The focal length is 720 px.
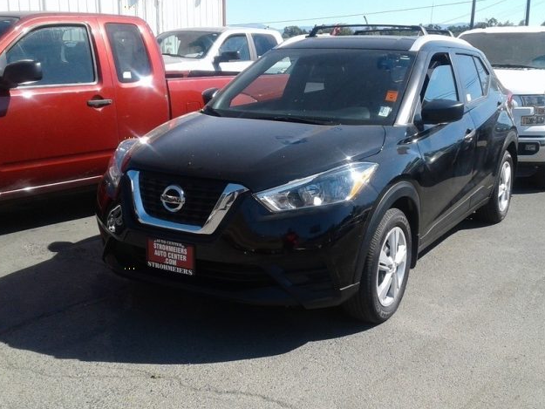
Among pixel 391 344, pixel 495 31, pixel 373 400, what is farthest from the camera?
pixel 495 31

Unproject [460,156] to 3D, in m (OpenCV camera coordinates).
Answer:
(1.46, -0.37, 5.53)

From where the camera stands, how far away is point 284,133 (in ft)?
15.2

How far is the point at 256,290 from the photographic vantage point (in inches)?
160

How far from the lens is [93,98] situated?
6.62 m

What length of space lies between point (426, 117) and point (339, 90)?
2.26 feet

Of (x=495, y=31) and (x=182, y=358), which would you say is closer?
(x=182, y=358)

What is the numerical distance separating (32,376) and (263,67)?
3.07 meters

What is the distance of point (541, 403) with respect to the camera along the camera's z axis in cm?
362

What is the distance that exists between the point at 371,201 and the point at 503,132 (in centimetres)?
295

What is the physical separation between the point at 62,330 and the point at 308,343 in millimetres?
1499

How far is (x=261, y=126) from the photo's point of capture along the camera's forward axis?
4.83 meters

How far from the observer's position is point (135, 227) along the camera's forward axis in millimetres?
4289

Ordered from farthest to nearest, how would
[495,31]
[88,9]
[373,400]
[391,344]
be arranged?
[88,9], [495,31], [391,344], [373,400]

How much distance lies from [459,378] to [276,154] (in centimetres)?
164

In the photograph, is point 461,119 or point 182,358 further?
point 461,119

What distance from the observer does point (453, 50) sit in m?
5.97

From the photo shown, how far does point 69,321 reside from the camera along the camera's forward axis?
4559 mm

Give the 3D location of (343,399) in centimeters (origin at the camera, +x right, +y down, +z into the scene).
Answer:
(36, 100, 364)

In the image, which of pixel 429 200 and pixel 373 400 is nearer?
pixel 373 400

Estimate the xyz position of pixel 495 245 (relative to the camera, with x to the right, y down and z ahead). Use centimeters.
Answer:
(201, 37, 641)

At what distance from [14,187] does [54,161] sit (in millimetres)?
413

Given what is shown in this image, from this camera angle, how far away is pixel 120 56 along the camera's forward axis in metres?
6.99
